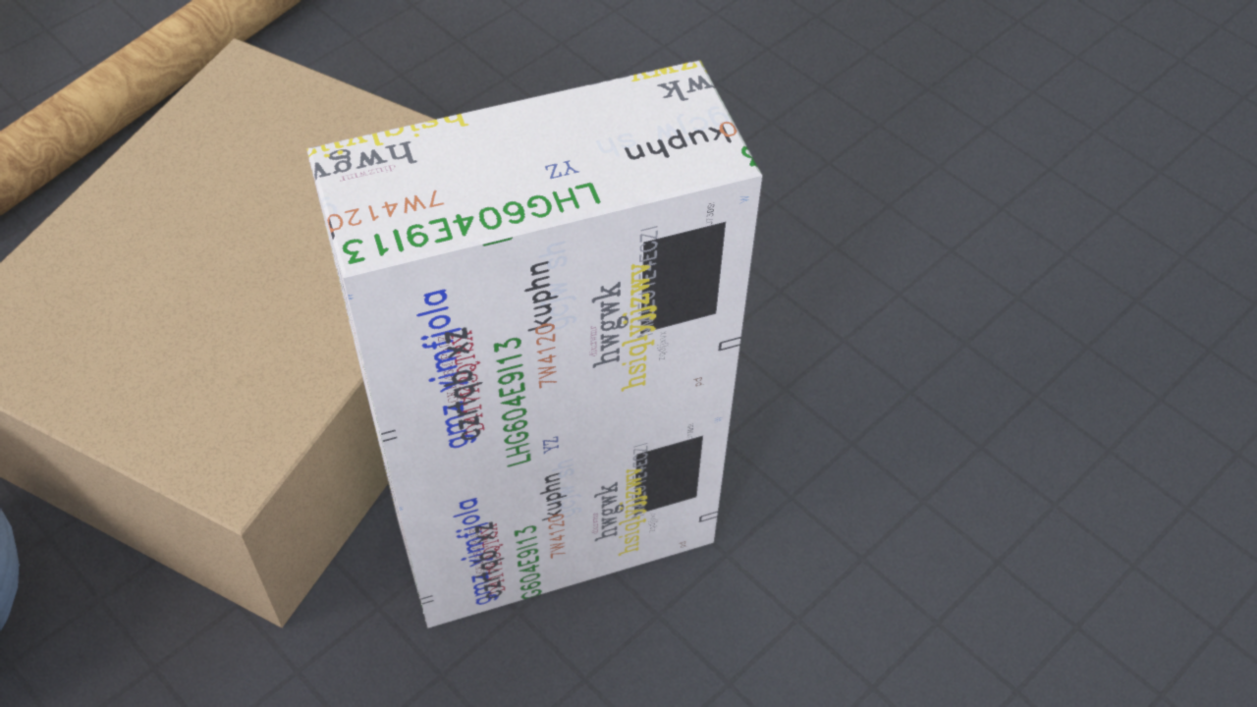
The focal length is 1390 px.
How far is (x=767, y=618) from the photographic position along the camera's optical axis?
1.448 feet

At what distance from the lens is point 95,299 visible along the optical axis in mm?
435

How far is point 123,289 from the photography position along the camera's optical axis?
17.22 inches

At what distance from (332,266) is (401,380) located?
12.5 cm

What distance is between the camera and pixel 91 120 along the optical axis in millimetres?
540

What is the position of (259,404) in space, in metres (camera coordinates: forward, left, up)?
(0.413, 0.110, -0.015)

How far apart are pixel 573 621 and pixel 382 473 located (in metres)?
0.081

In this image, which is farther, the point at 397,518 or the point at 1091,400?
the point at 1091,400

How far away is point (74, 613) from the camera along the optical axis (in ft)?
1.441

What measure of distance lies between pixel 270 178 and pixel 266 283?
4.5 cm

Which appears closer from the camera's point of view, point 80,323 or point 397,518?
point 80,323

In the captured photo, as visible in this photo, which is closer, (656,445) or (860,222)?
(656,445)

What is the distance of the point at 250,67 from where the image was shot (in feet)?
1.632

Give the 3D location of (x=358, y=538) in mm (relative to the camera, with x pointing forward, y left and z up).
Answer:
(456, 89, -61)

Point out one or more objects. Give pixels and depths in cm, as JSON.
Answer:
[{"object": "box", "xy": [548, 327], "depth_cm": 33.4}]

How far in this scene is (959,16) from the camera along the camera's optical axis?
612 mm

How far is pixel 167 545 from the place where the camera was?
43.0 cm

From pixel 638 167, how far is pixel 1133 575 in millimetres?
241
